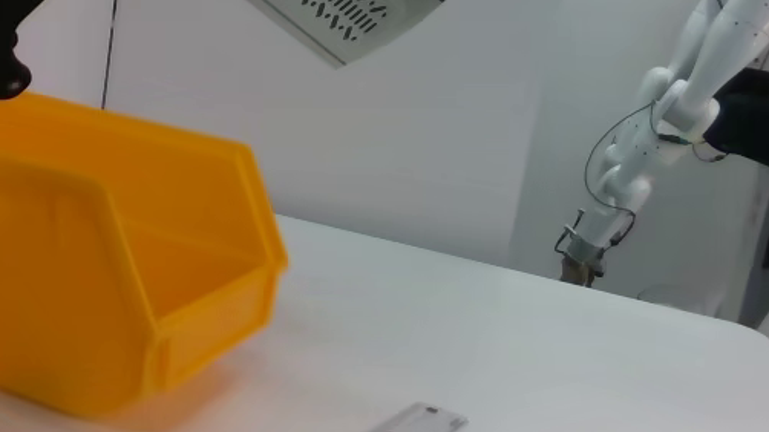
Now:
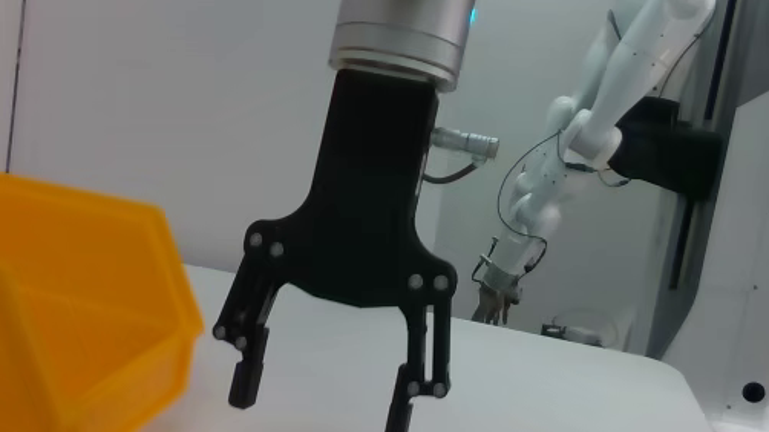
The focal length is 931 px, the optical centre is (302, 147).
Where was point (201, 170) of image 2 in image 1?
[287, 122]
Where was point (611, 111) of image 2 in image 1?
[709, 82]
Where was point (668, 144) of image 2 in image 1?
[768, 119]
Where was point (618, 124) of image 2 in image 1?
[715, 96]
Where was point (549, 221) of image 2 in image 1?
[638, 193]
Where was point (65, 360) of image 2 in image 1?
[156, 288]
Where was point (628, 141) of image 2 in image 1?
[726, 114]
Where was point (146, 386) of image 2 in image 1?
[233, 313]
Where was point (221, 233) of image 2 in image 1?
[305, 184]
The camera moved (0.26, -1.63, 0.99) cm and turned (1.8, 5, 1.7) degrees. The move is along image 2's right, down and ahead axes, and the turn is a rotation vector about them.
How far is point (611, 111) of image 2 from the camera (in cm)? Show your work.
Match in image 1: (709, 82)
Lens distortion: small
With the camera's turn undone = (709, 82) rotated by (-1.8, -5, -1.7) degrees = (613, 103)
Parallax in y = 103 − 111 = -8 px, too small to triangulate
Depth by eye ≈ 180.6 cm
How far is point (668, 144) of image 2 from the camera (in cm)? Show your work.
Match in image 1: (768, 119)
Lens distortion: small
With the camera's turn undone = (768, 119) rotated by (-1.8, -5, -1.7) degrees = (670, 137)
Parallax in y = 137 − 144 = -7 px, too small to triangulate
Depth by eye ≈ 189.9 cm
